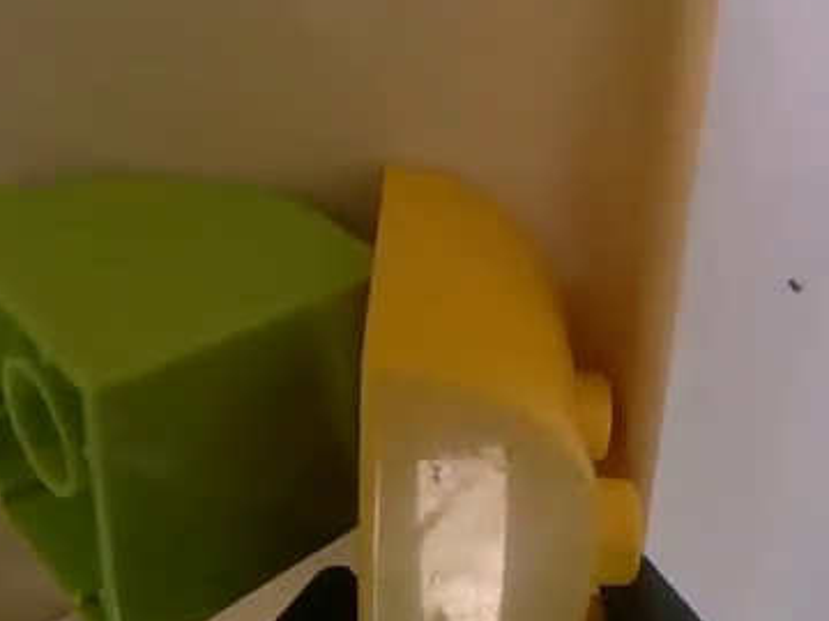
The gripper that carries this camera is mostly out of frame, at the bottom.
The gap from the gripper tips to the curved yellow brick at <461, 532> is around 1.2 in.
In this camera frame, the fingers aim at the green brick at <222, 392> once they move up.
Relative to the gripper, the green brick at <222, 392> is on the left.
The camera sees the green brick at <222, 392> at a depth of 2.7 in.
